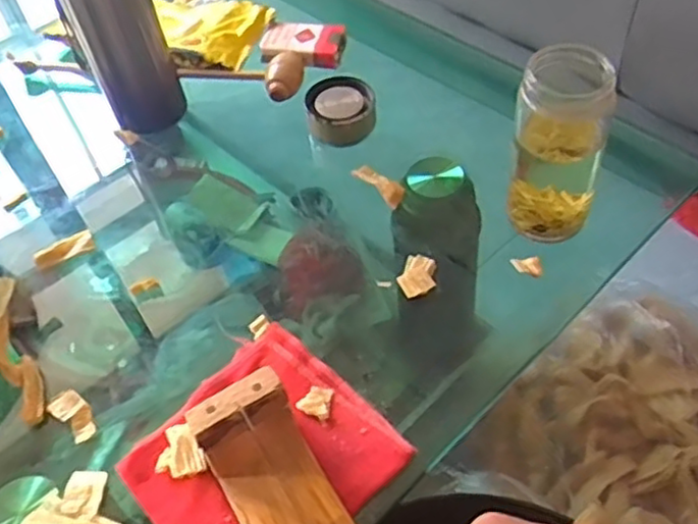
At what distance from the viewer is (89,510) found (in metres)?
0.485

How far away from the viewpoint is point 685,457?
32.89 inches

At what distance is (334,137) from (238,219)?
11.73 inches

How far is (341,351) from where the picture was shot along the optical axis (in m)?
0.822

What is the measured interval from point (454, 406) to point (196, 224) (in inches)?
16.17

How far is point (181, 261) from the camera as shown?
2.959ft

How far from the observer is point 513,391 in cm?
87.0

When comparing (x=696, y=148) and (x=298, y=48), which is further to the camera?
(x=696, y=148)

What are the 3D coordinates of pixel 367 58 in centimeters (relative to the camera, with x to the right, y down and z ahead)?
(3.1, -33.8, 117.8)

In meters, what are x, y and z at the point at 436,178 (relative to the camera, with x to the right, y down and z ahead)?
(0.082, -0.077, 0.658)

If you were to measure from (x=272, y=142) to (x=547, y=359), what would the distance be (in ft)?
1.843

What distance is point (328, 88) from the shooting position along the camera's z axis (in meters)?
0.685

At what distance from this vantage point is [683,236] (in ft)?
3.968

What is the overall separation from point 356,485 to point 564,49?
1.133 ft

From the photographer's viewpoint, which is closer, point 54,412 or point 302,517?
point 302,517

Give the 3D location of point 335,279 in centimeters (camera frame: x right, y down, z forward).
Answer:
(-1.6, 2.2, 86.0)

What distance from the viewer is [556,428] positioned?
2.857 feet

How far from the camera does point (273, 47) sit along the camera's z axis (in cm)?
76.4

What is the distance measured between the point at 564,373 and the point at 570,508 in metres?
0.181

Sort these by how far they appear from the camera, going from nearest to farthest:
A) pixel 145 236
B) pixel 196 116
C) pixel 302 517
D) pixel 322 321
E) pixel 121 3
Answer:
pixel 302 517
pixel 121 3
pixel 322 321
pixel 145 236
pixel 196 116

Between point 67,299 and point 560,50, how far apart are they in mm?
683

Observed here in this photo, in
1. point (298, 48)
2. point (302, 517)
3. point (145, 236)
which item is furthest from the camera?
point (145, 236)

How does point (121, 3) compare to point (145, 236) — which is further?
point (145, 236)
